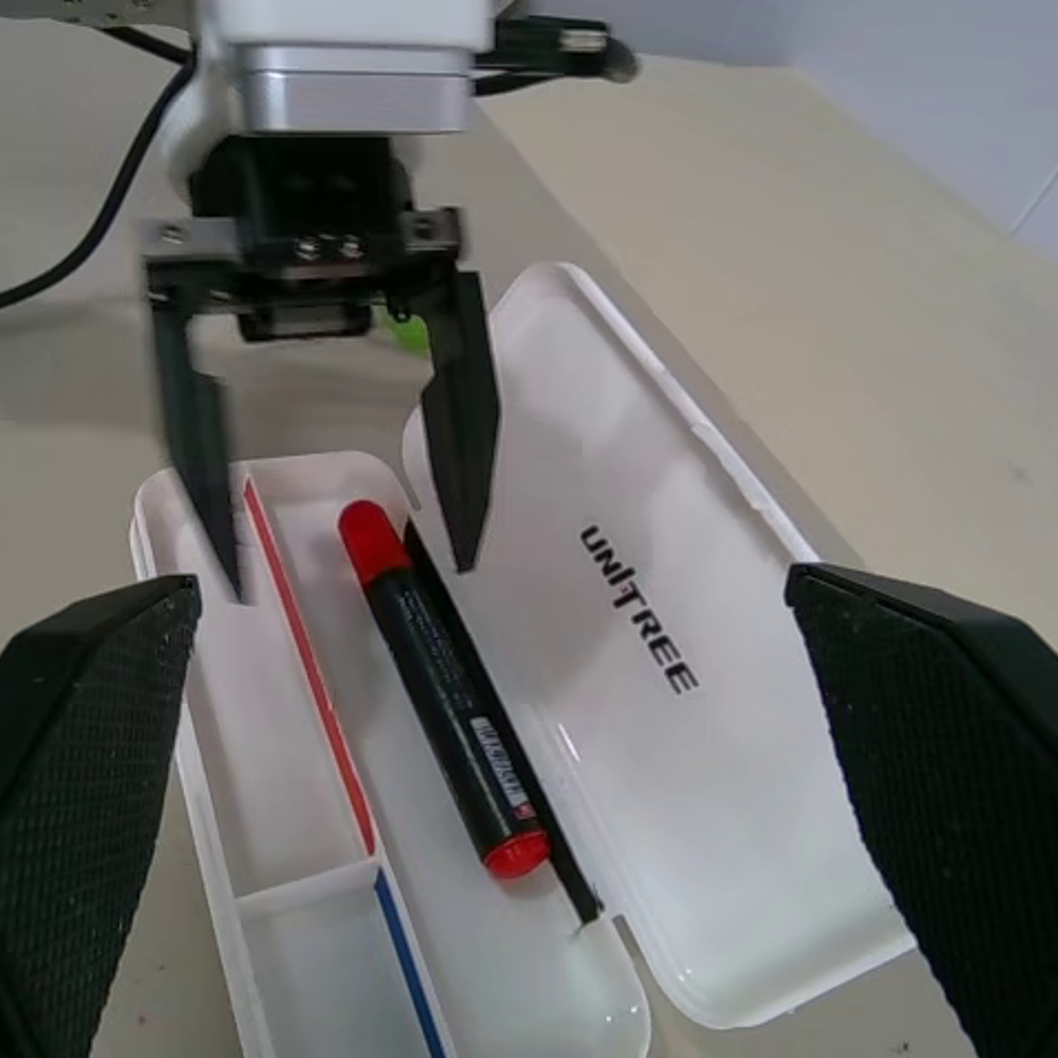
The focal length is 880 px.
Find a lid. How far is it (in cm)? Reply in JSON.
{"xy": [634, 631], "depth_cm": 24.1}
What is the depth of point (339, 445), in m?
0.33
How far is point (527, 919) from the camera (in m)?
0.23
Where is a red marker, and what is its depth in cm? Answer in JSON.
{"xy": [512, 842], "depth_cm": 22.7}
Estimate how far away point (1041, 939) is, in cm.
6.2
